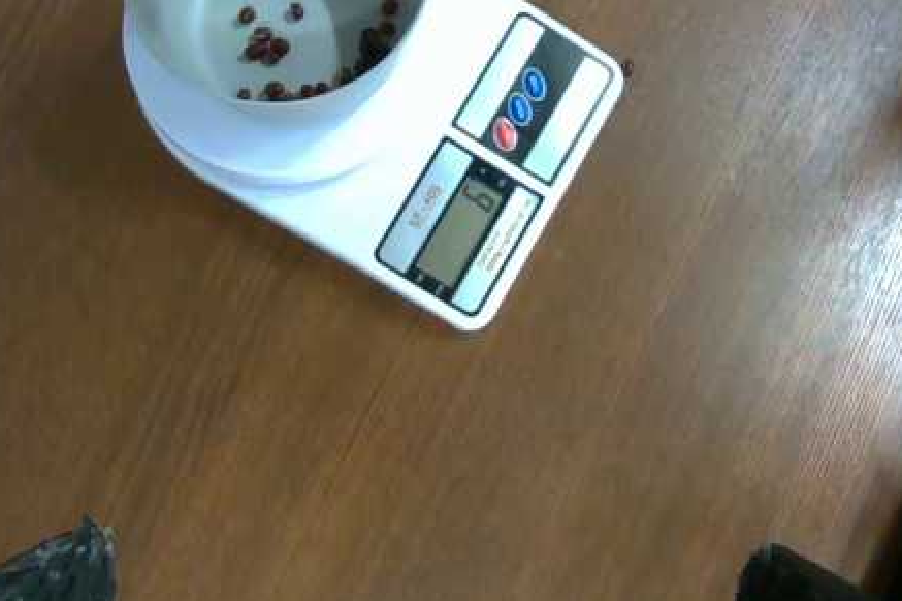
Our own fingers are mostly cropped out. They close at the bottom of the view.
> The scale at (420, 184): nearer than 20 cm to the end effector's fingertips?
no
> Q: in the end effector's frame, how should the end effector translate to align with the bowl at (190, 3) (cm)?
10.7 cm left / 7.6 cm up
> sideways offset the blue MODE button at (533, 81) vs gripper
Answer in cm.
4.7 cm right
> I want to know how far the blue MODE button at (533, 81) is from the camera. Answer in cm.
32.1 cm
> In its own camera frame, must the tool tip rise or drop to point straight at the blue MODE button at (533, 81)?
up
